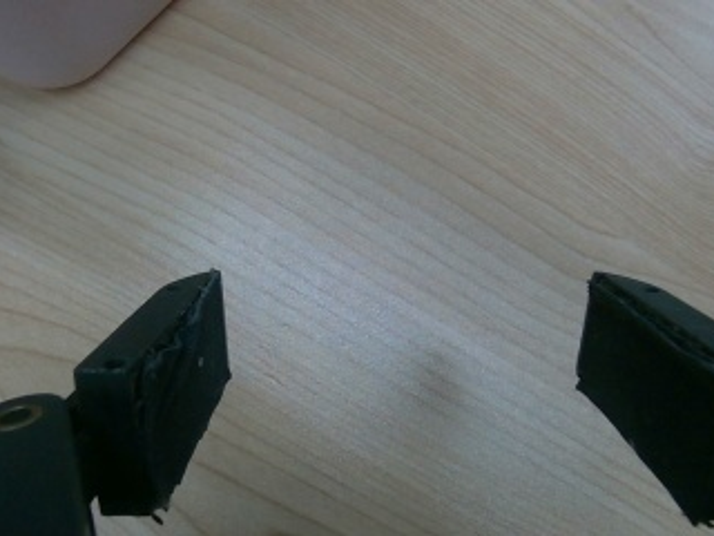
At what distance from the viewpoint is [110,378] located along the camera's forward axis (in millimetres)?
60

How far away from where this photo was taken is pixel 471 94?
16.8cm

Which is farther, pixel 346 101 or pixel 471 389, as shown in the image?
pixel 346 101

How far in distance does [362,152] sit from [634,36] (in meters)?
0.122

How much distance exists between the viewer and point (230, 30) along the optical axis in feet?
0.536

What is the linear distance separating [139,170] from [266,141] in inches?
1.54

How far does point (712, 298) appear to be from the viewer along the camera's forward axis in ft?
0.520

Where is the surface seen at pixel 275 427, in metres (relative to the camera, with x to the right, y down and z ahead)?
(-0.022, 0.043, 0.130)

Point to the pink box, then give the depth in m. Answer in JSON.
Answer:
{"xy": [32, 36], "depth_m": 0.129}

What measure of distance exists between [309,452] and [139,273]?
6.8 centimetres

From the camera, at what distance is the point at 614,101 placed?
6.92 inches

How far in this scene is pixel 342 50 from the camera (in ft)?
0.548

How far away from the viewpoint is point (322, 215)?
0.149m

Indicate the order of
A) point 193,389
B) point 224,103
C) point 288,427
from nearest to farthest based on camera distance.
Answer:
point 193,389 → point 288,427 → point 224,103

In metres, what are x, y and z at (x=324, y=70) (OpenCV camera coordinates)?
(-0.011, -0.067, 0.164)

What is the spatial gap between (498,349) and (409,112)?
83 mm

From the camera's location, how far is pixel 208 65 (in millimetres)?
159

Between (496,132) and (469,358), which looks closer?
(469,358)
